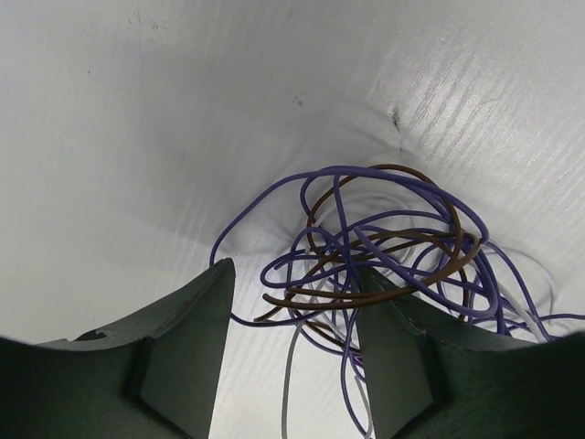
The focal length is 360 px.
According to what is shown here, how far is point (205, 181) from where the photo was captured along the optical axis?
0.139m

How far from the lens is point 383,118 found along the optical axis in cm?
12.1

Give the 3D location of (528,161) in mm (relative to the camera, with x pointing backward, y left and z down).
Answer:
(-124, -82, -22)

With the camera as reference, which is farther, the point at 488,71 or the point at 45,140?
the point at 45,140

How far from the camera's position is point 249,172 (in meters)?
0.135

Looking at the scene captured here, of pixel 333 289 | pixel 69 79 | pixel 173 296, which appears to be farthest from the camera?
pixel 333 289

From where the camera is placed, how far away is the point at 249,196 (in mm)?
140

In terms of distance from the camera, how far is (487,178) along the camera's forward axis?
12.9 cm

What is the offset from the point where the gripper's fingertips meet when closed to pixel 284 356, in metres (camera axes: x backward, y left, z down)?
(-0.039, 0.004, 0.052)

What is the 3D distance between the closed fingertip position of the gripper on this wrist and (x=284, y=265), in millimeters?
7

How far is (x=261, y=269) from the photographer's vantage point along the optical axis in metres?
0.159

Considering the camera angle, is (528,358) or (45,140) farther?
(45,140)

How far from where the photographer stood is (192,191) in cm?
14.2

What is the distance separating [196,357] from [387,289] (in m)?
0.057

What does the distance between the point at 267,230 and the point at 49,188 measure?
0.092 meters

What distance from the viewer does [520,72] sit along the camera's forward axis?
0.110 m

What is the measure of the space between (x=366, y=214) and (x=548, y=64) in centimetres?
7.4

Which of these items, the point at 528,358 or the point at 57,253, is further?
the point at 57,253

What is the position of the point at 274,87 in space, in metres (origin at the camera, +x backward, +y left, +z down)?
(-0.118, 0.007, -0.046)

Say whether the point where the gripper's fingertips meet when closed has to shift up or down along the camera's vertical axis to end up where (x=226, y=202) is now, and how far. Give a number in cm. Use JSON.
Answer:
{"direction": "up", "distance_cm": 2.6}

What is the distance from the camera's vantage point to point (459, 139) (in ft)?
0.401

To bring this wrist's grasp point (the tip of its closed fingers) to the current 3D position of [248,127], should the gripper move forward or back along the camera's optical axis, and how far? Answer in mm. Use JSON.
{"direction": "back", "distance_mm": 23}

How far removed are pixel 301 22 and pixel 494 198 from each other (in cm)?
9.2

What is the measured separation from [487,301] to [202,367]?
0.122m

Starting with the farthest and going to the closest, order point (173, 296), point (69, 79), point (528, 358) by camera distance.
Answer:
point (69, 79)
point (173, 296)
point (528, 358)

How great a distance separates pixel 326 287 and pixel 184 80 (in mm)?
99

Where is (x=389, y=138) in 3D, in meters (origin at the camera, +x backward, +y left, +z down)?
(-0.124, -0.033, -0.030)
